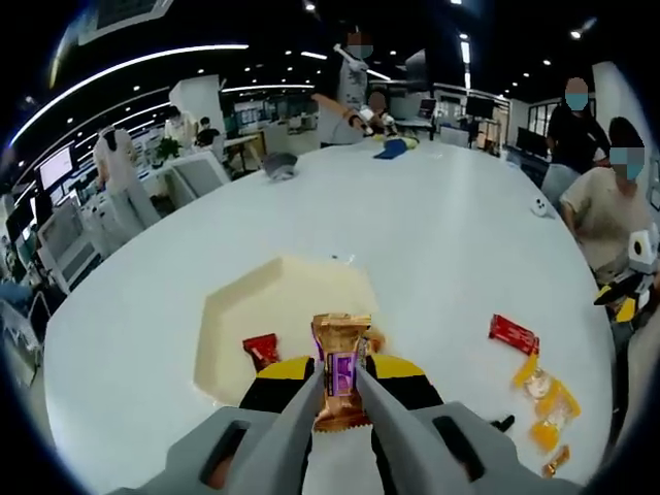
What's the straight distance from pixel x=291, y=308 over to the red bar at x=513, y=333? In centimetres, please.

27.5 cm

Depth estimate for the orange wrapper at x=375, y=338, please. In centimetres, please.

19.9 cm

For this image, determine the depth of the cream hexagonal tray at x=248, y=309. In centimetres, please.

24.5 cm

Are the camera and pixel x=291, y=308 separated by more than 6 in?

yes

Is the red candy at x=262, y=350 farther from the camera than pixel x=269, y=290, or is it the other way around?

pixel x=269, y=290

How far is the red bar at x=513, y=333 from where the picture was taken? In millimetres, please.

184 mm

